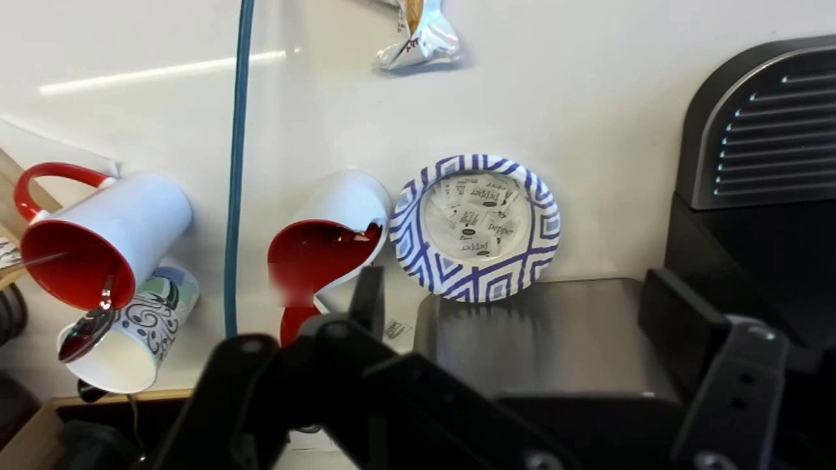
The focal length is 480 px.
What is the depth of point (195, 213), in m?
0.48
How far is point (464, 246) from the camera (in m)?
0.47
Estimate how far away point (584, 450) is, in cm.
8.1
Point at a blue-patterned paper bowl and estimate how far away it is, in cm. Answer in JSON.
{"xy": [462, 279], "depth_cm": 47.1}
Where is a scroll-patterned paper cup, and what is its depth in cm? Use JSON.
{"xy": [117, 367], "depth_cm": 46.2}
